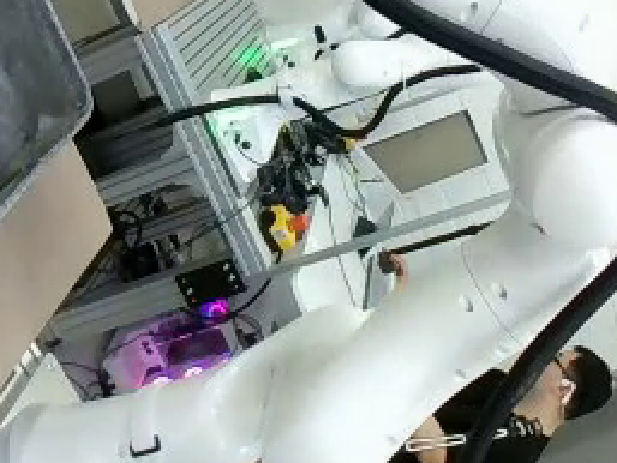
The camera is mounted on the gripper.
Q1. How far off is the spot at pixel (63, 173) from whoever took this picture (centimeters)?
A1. The camera is 88.2 cm from the spot at pixel (63, 173).

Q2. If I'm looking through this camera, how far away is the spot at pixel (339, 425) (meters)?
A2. Close to 0.712 m.

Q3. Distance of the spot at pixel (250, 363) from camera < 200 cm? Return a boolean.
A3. True

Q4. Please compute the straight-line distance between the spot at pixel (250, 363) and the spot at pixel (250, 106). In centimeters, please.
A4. They're about 119.8 cm apart.

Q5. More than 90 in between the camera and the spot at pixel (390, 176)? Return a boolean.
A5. True

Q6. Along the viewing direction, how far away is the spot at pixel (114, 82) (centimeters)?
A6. Around 195.2 cm.

